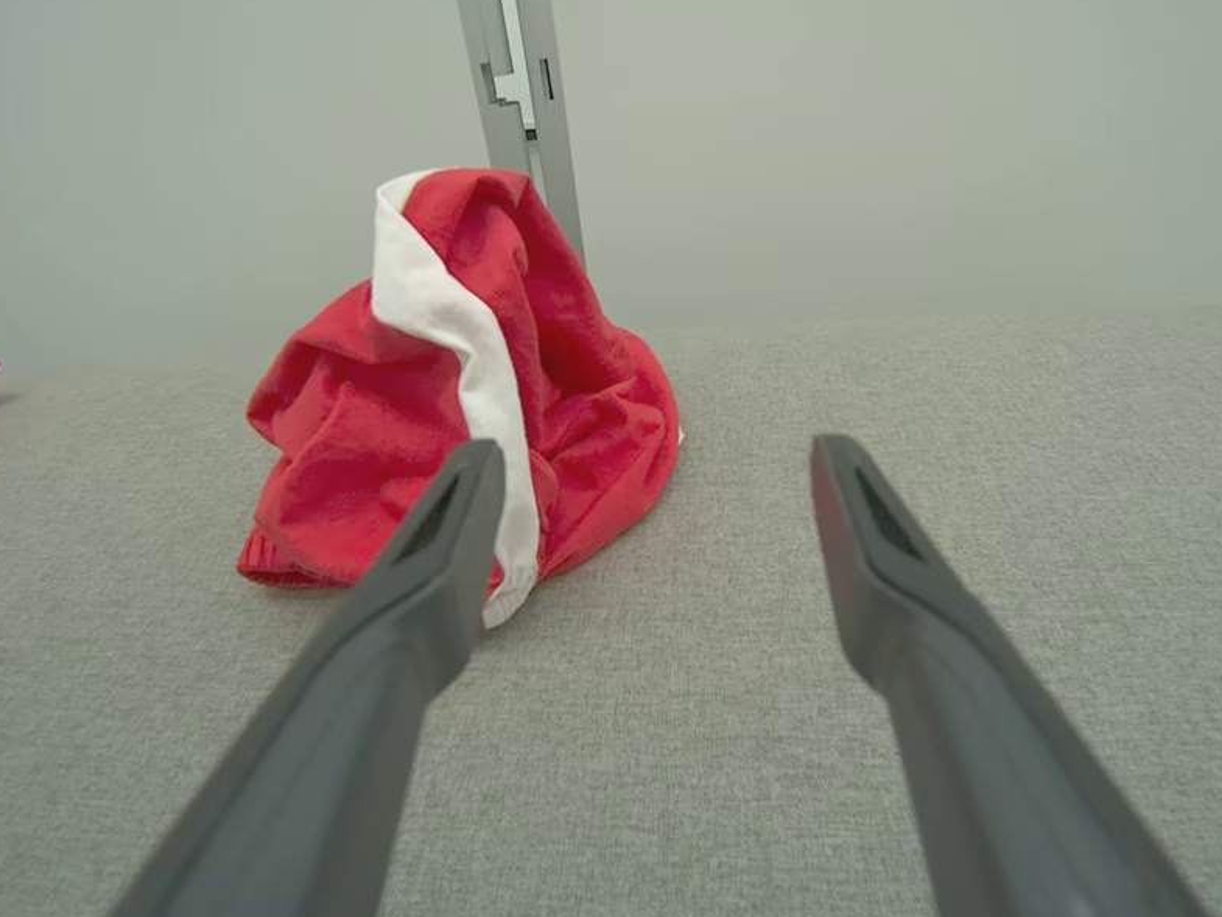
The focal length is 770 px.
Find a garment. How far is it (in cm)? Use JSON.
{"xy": [466, 349], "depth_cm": 23.7}
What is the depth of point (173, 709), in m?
0.257
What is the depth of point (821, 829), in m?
0.204
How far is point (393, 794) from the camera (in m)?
0.071
